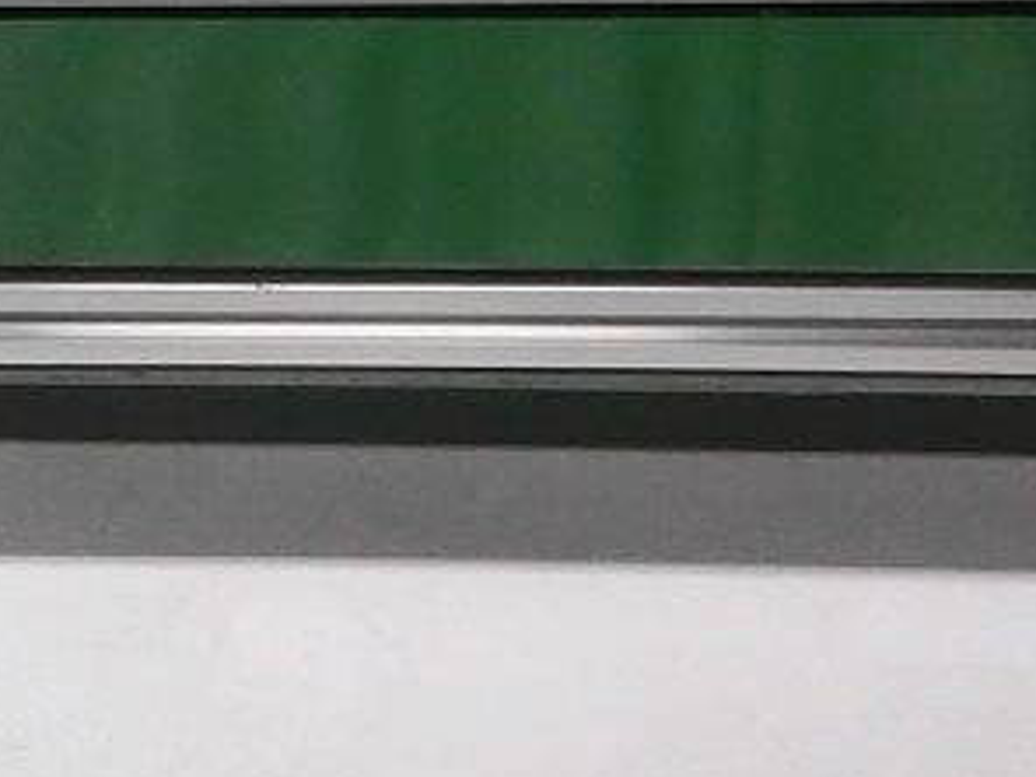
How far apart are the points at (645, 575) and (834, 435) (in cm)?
7.2
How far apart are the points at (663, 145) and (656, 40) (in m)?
0.070
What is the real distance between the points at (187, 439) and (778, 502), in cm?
14.4
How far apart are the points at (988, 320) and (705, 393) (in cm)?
9.4
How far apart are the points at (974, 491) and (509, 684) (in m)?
0.124
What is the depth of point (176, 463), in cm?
41.4
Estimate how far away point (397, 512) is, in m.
0.395
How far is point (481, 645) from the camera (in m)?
0.353
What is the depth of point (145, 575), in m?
0.374
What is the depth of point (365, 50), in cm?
47.5
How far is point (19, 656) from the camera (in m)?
0.352
